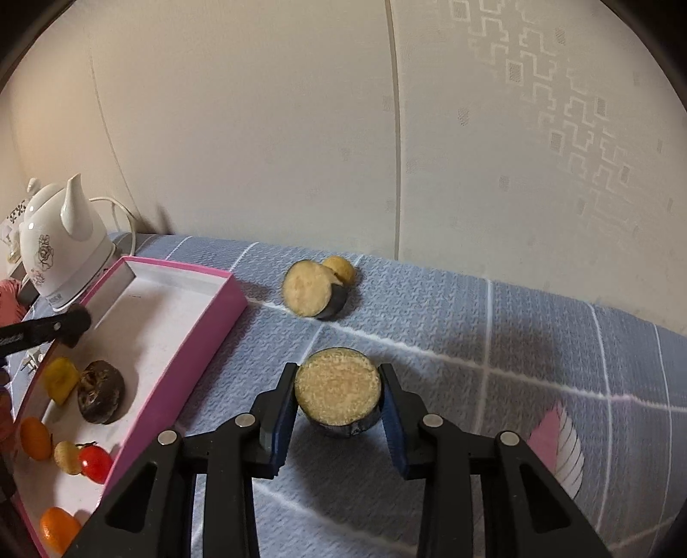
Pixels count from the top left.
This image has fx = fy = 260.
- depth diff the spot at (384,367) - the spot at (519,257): -2.1 inches
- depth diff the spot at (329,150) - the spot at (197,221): -4.3 inches
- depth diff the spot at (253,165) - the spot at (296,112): 1.8 inches
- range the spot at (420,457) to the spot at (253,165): 9.1 inches
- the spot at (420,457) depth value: 2.6 inches
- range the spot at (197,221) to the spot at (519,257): 13.2 inches
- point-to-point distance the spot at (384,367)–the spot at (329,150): 6.0 inches
